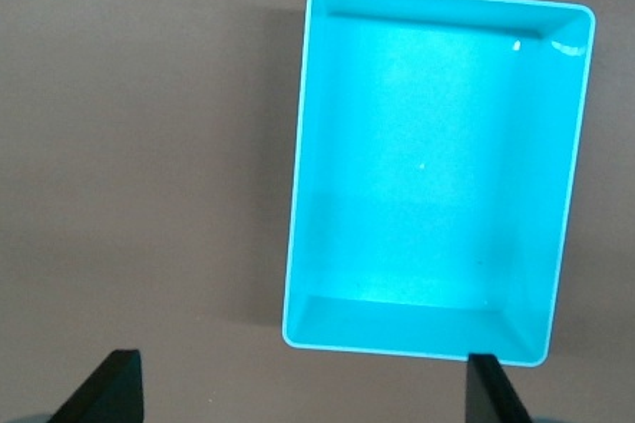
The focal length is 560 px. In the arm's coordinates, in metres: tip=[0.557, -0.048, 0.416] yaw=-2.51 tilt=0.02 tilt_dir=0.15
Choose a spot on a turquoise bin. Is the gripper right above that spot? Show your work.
Turquoise bin: pixel (443, 103)
Where the gripper would land: (338, 178)
Error right in the picture ≈ 0.109 m
Error up in the picture ≈ 0.075 m
Picture right, in the arm's axes = (cos(yaw), sin(yaw)) = (cos(-2.51), sin(-2.51)) = (-0.807, -0.590)
Picture up, in the arm's axes = (-sin(yaw), cos(yaw)) = (0.590, -0.807)
Move = error right × picture right + error up × picture up = 0.109 × (-0.807, -0.590) + 0.075 × (0.590, -0.807) = (-0.044, -0.125) m
New position = tip + move = (0.557, -0.048) + (-0.044, -0.125) = (0.513, -0.173) m
Length of the move = √((-0.044)² + (-0.125)²) = 0.133 m
Lined up (within 0.02 m)? 0.133 ≥ 0.02, so no
